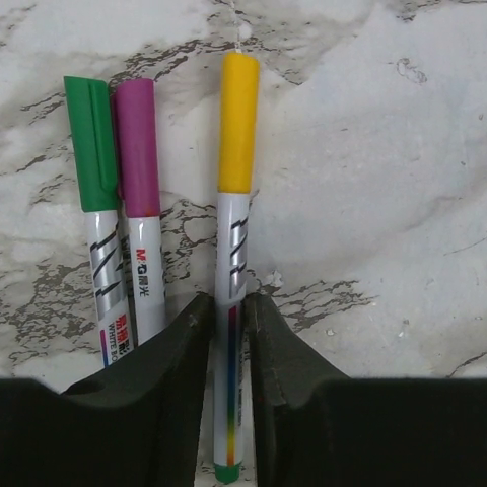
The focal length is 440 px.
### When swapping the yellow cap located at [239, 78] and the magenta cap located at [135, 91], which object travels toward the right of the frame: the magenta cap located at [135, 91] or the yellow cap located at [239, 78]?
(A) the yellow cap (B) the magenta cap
(B) the magenta cap

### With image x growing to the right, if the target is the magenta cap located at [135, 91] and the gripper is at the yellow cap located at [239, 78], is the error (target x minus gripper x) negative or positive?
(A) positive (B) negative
(B) negative

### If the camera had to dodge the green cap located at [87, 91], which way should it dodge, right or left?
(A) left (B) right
(B) right

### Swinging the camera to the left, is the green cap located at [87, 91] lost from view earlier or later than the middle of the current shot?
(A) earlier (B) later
(B) later

